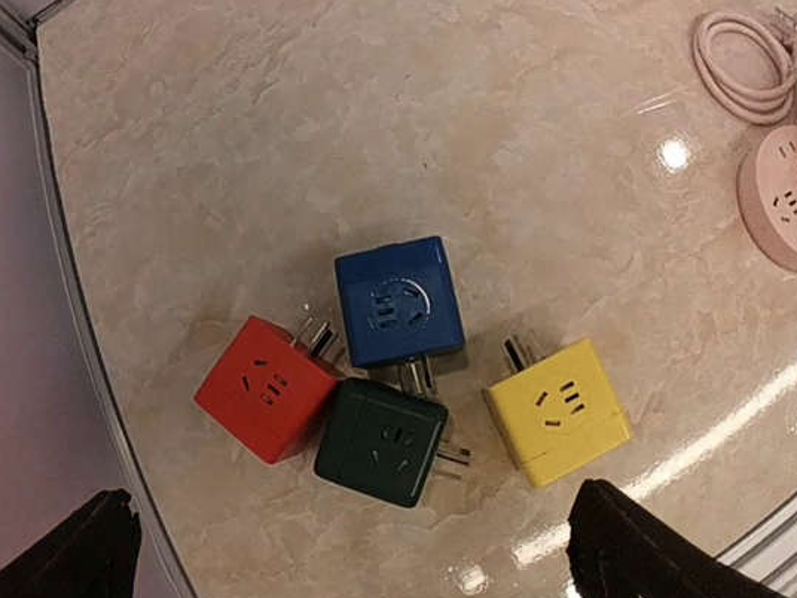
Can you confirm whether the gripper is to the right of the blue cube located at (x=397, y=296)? No
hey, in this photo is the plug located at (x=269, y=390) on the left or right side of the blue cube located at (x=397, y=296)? Left
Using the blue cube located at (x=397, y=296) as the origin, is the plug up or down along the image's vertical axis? Down
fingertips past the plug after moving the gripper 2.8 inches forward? No
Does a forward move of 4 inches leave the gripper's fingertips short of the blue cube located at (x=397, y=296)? Yes
